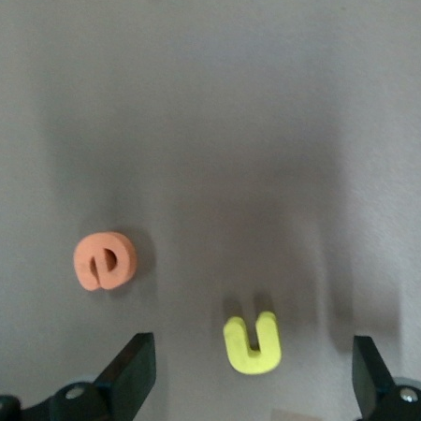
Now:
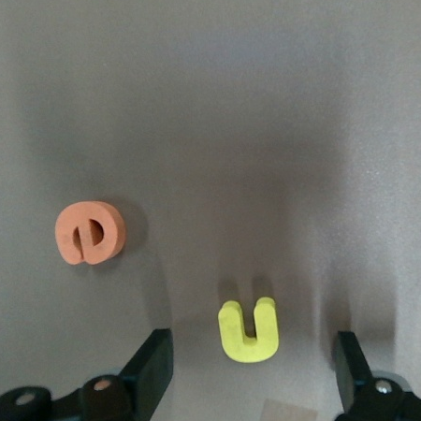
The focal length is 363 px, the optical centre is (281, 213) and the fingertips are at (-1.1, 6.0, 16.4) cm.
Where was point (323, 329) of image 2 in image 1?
[325, 339]
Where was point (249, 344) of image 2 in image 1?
[253, 357]
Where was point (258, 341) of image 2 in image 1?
[262, 354]
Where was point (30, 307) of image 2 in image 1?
[53, 332]
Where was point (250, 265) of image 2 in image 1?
[251, 281]
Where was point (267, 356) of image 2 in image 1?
[270, 368]
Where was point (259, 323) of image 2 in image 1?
[262, 336]
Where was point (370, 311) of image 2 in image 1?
[374, 317]
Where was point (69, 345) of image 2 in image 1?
[89, 366]
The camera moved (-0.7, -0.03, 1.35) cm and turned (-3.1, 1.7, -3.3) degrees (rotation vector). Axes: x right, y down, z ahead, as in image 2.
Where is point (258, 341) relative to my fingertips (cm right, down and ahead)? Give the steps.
In image 1: (262, 354)
Lens distortion: small
Corrected for the turn = (262, 354) rotated by (3.1, -1.7, 3.3) degrees = (244, 331)
Disparity in x = 244 - 258 = -14 px
Pixels from centre = 244 - 281 = -37 px
Depth = (focal length * move right - pixels from centre * move ahead) / disparity = (363 * (-0.7) - (-37) * 1.35) / (-14) = (-254.1 - (-49.95)) / (-14) = -204.15 / (-14) = 14.6 cm
Right of the camera = (x - centre x) * depth / focal length = (258 - 281) * 14.6 / 363 = -0.9 cm
Down from the camera = (y - centre y) * depth / focal length = (341 - 213) * 14.6 / 363 = 5.1 cm
From the fingertips = (right, down, depth) - fingertips = (-0.9, 5.1, 14.6) - (-1.1, 6.0, 16.4) = (0.2, -0.9, -1.8) cm
Is that point where the fingertips would close? yes
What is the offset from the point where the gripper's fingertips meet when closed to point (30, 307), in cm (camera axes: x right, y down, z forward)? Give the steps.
In image 1: (53, 332)
Lens distortion: small
Corrected for the turn = (53, 332) rotated by (3.1, -1.7, 3.3) degrees = (35, 299)
Disparity in y = 299 - 307 = -8 px, too small to triangulate
Depth by eye ≈ 15.3 cm
Right of the camera = (x - centre x) * depth / focal length = (30 - 281) * 15.3 / 363 = -10.6 cm
Down from the camera = (y - centre y) * depth / focal length = (307 - 213) * 15.3 / 363 = 4.0 cm
From the fingertips = (right, down, depth) - fingertips = (-10.6, 4.0, 15.3) - (-1.1, 6.0, 16.4) = (-9.5, -2.0, -1.1) cm
Is that point where the fingertips would close? no
